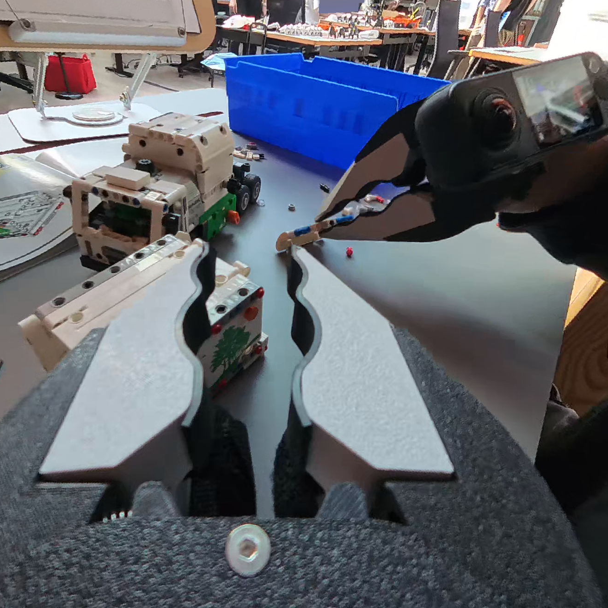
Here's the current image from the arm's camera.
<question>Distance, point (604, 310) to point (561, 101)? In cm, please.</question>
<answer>77.0 centimetres</answer>
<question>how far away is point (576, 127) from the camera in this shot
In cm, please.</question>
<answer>18.1 centimetres</answer>
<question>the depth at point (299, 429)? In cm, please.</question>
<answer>7.6 centimetres</answer>
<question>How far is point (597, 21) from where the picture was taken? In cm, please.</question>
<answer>307.0 centimetres</answer>
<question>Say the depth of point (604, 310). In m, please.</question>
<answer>0.797 metres</answer>
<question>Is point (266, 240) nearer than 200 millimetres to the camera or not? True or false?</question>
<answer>false</answer>
